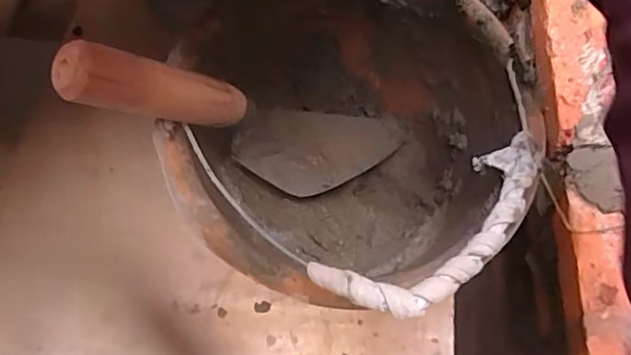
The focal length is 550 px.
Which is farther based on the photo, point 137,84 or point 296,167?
point 296,167

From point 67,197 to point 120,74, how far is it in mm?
266

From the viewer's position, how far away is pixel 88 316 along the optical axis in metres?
0.467

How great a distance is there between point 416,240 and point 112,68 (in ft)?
0.782

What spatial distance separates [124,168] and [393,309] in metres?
0.343

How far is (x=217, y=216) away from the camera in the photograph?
0.323 m

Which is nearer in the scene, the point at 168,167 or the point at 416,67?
the point at 168,167

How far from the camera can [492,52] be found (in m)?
0.366

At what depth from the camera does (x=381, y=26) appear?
1.427ft

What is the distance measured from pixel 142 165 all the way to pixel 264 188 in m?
0.178

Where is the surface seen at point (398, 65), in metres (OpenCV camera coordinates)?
(0.069, -0.094, 0.453)

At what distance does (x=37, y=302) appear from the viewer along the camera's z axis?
18.47 inches

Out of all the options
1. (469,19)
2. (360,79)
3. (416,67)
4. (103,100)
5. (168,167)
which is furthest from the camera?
(360,79)

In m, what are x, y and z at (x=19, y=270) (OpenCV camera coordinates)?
(-0.247, 0.076, 0.476)

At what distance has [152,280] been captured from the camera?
482 mm

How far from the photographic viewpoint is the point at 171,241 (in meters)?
0.498

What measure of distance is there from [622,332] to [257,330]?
274mm

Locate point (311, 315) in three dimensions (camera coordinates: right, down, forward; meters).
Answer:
(-0.003, 0.112, 0.464)

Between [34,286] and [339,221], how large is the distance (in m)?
0.261

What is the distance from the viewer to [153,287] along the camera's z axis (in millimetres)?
480

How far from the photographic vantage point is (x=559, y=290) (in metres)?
0.452

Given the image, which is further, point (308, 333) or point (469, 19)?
point (308, 333)

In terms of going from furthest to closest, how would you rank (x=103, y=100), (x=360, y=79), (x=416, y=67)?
(x=360, y=79), (x=416, y=67), (x=103, y=100)
